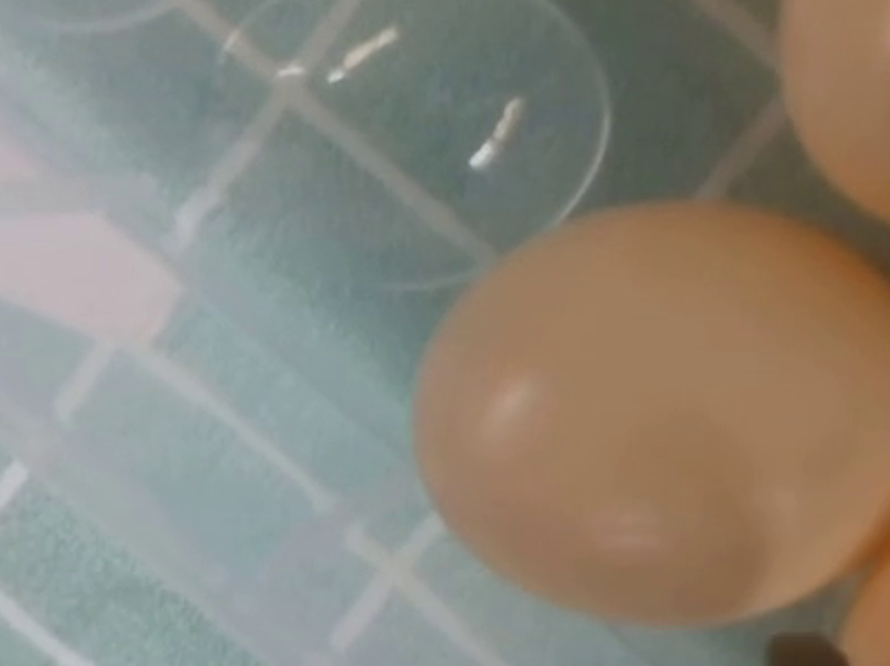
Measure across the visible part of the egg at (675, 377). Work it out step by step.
Physical size ≈ 3.9 cm
Edges: (675, 205), (675, 622)
Apparent size = 622 - 205 = 417 px
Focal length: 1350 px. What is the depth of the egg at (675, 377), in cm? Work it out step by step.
Depth = focal length · physical size / apparent size = 1350 · 3.9 / 417 = 12.6 cm
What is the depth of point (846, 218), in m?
0.153
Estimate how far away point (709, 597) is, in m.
0.125
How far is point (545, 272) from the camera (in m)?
0.124
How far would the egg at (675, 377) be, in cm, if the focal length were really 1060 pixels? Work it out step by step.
Depth = focal length · physical size / apparent size = 1060 · 3.9 / 417 = 9.9 cm
